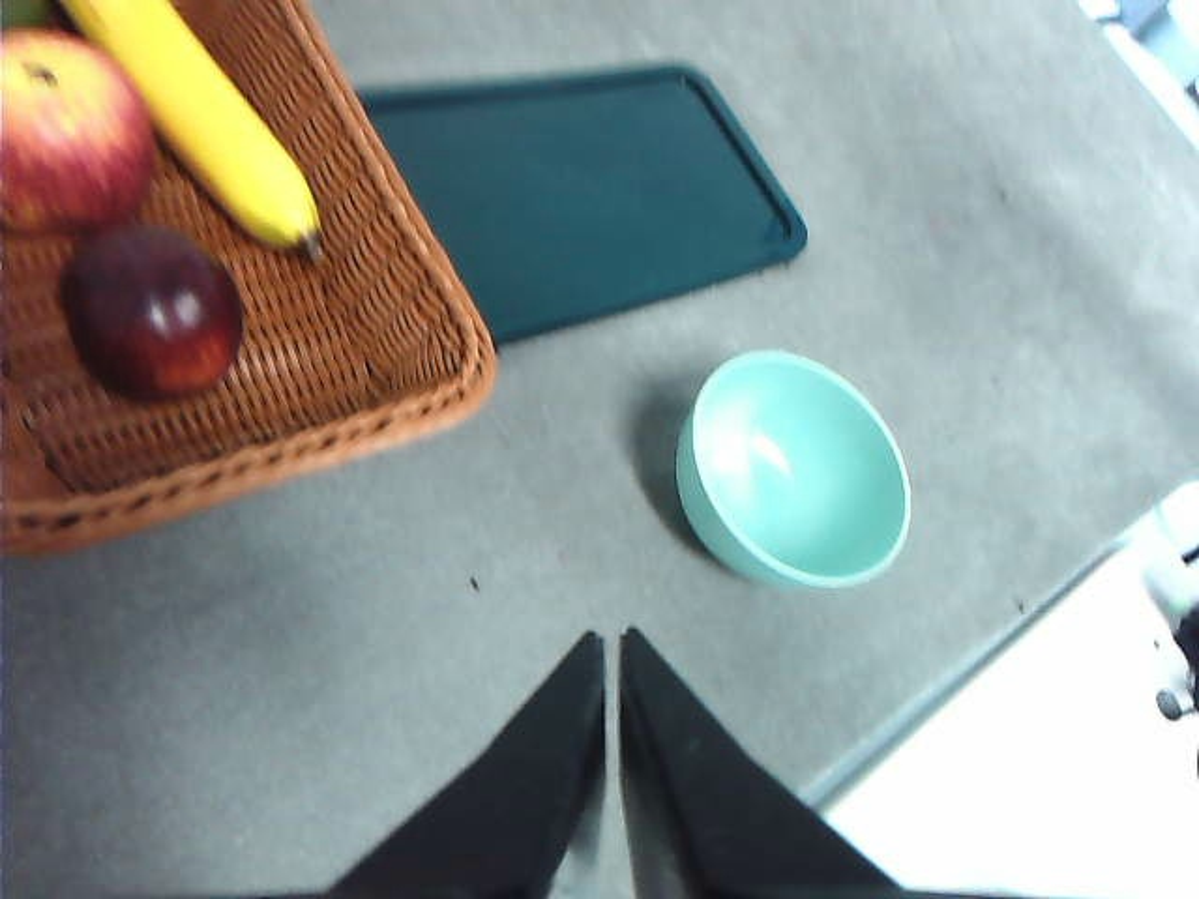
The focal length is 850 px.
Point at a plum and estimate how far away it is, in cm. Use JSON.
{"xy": [156, 311], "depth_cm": 29.9}
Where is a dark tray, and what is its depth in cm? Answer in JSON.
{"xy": [583, 188], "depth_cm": 50.0}
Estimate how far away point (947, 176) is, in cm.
66.6
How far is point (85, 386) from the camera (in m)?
0.34
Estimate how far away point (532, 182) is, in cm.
48.6
